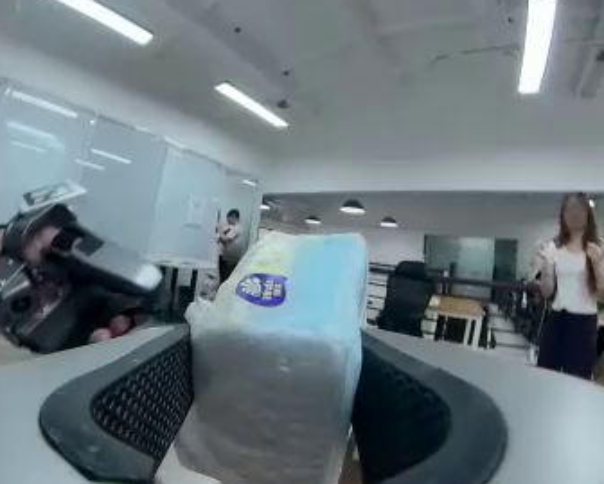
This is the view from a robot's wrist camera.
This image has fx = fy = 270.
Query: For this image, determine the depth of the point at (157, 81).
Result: 3.12 meters
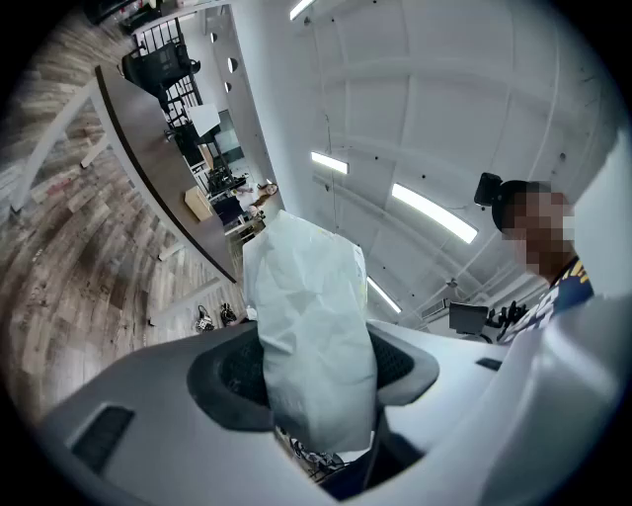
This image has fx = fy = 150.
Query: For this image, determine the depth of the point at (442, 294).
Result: 2.52 meters
